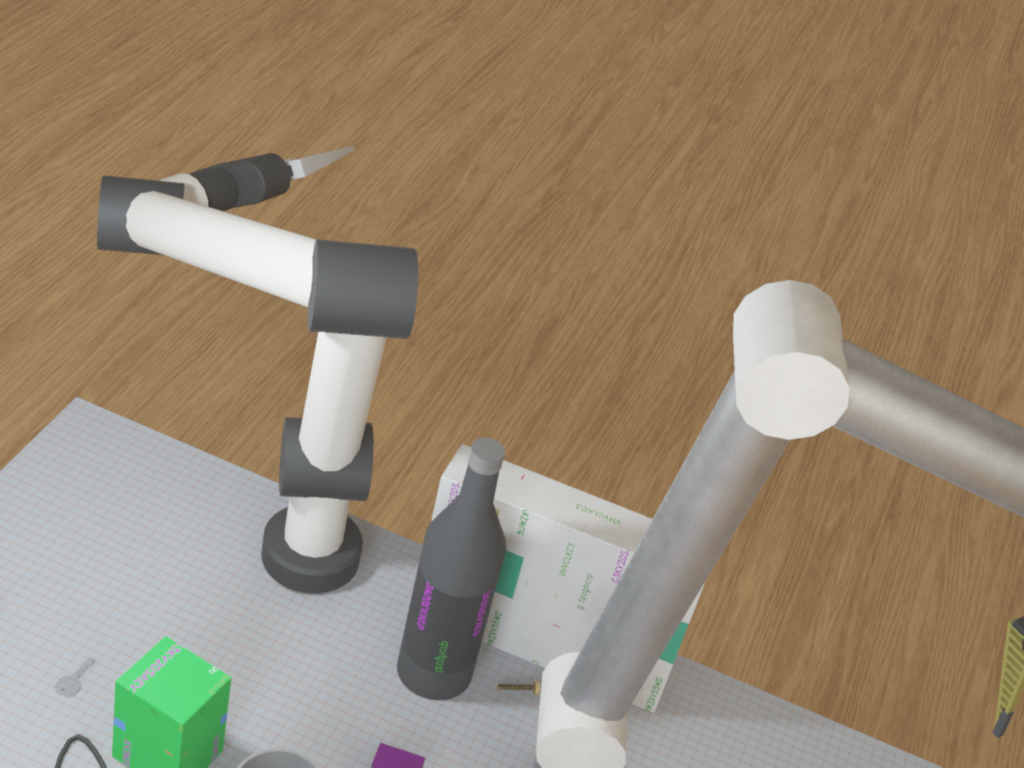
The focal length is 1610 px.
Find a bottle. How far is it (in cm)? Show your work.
Location: (455, 583)
Endpoints: (420, 559), (498, 578)
Size in the image = sqrt((498 - 420)^2 + (578 - 559)^2) = 80 px
Actual size ≈ 7.4 cm
Distance from the camera = focal length * actual size / size in the image = 1610 * 7.4 / 80 = 148.9 cm
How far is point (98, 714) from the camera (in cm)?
148.1
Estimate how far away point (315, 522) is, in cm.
160.1
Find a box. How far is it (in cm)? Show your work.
Location: (170, 710)
Endpoints: (114, 700), (227, 705)
Size in the image = sqrt((227 - 114)^2 + (705 - 700)^2) = 113 px
Actual size ≈ 9.7 cm
Distance from the camera = focal length * actual size / size in the image = 1610 * 9.7 / 113 = 138.2 cm
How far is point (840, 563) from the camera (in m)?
2.808
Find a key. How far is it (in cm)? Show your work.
Location: (72, 681)
Endpoints: (59, 694), (94, 659)
Size in the image = sqrt((94 - 59)^2 + (694 - 659)^2) = 49 px
Actual size ≈ 4.6 cm
Distance from the camera = focal length * actual size / size in the image = 1610 * 4.6 / 49 = 151.1 cm
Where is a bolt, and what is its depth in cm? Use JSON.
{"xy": [521, 687], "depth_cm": 158.7}
